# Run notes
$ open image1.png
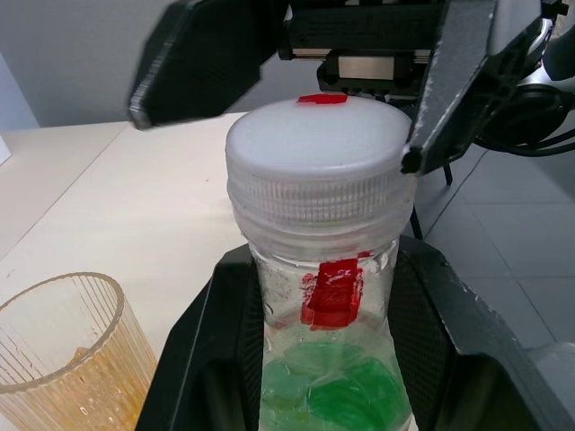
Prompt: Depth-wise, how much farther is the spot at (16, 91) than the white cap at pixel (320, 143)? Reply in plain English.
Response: 706 mm behind.

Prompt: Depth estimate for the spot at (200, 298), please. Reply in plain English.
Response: Somewhere near 69 mm.

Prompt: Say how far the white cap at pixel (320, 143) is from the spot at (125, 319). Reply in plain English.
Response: The distance is about 154 mm.

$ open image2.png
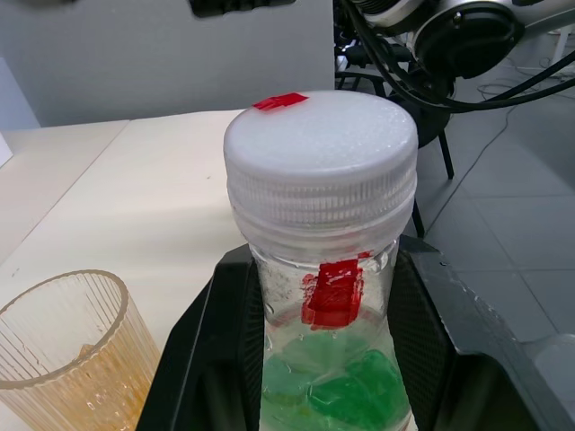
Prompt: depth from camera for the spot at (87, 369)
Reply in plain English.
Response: 156 mm from the camera.

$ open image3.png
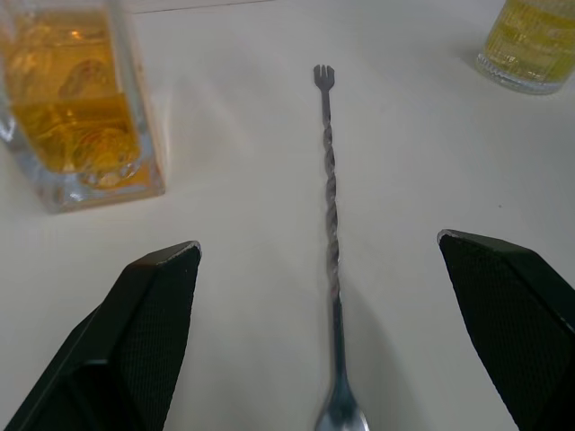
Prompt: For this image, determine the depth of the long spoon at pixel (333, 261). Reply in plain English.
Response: The long spoon at pixel (333, 261) sits about 155 mm away.

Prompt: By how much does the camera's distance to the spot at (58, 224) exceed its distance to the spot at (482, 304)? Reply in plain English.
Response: Roughly 76 mm.

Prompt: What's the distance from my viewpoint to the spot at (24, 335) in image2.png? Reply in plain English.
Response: Close to 182 mm.

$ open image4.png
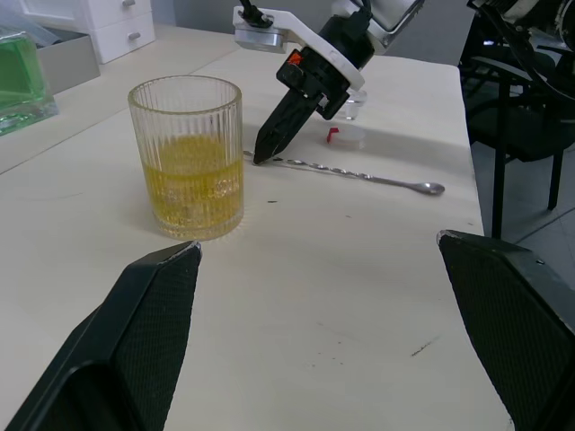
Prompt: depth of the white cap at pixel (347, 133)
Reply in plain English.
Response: Looks like 381 mm.

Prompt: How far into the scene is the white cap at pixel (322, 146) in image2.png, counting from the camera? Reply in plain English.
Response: I'd estimate 61 mm.

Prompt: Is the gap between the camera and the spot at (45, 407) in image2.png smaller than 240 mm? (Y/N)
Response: Y

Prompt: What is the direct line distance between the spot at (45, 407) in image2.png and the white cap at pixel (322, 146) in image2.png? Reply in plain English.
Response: Around 178 mm, point to point.

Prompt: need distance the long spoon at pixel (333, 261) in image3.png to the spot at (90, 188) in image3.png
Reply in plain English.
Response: I'd say 112 mm.

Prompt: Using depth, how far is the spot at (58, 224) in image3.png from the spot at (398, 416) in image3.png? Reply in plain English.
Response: About 156 mm apart.

